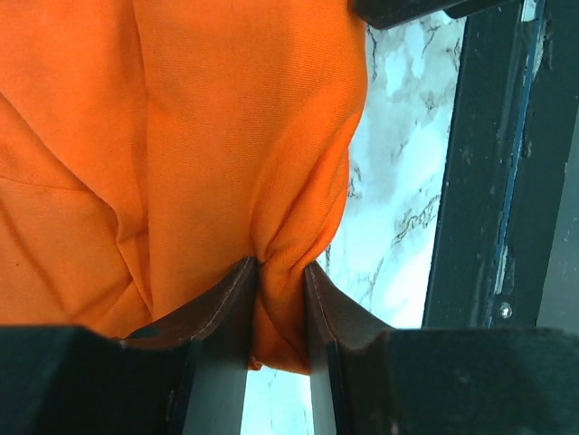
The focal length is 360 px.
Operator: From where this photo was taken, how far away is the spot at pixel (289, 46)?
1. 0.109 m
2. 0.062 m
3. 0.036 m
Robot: 1.
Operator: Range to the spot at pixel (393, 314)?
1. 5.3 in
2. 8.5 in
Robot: 2.
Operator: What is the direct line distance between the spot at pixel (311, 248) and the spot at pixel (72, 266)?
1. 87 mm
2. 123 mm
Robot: 1.
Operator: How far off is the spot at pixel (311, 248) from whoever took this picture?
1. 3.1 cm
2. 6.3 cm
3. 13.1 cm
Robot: 3.
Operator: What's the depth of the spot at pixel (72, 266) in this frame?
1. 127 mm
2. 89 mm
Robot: 1.
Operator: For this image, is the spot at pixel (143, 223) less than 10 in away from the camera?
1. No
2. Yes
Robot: 2.
